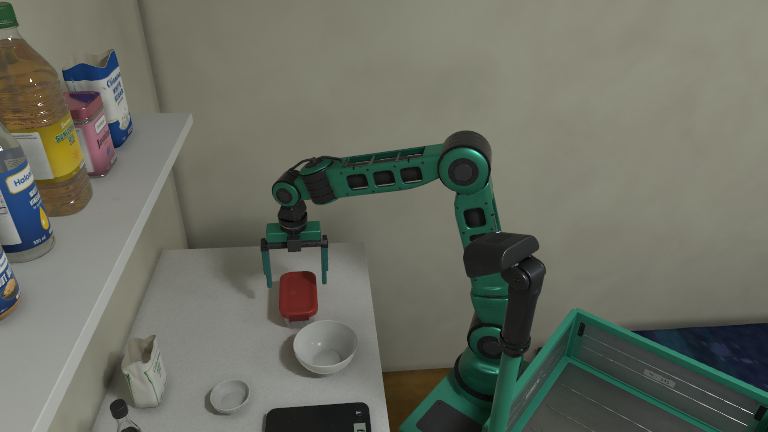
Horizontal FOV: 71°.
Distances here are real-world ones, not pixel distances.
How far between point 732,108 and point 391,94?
121.7cm

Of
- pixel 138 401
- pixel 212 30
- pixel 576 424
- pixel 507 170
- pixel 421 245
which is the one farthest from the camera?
pixel 421 245

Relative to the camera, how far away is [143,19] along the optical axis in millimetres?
1547

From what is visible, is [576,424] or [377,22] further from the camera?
[377,22]

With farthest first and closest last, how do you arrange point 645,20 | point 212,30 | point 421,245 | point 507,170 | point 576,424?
point 421,245
point 507,170
point 645,20
point 212,30
point 576,424

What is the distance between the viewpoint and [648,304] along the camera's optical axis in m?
2.401

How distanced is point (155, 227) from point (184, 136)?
67.6 centimetres

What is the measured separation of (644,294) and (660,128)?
0.803 m

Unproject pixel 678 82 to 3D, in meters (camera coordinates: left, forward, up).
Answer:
(-0.997, 1.835, 0.452)

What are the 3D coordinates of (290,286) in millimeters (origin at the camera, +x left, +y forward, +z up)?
(248, 1439, -187)

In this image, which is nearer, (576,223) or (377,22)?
(377,22)

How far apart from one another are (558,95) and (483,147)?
2.836 feet

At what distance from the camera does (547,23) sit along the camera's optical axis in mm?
1679

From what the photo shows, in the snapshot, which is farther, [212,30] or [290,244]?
[212,30]

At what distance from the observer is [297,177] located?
121.7 cm

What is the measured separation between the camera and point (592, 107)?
185.1 centimetres

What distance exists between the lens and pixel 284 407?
119.3 centimetres

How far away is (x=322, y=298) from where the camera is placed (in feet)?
4.915

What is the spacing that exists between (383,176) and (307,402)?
53.0cm

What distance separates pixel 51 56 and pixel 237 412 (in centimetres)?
80.6

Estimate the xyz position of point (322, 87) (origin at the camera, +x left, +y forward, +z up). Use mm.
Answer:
(194, 1710, 405)

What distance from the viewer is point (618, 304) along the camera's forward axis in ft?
7.810

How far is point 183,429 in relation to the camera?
1140 mm
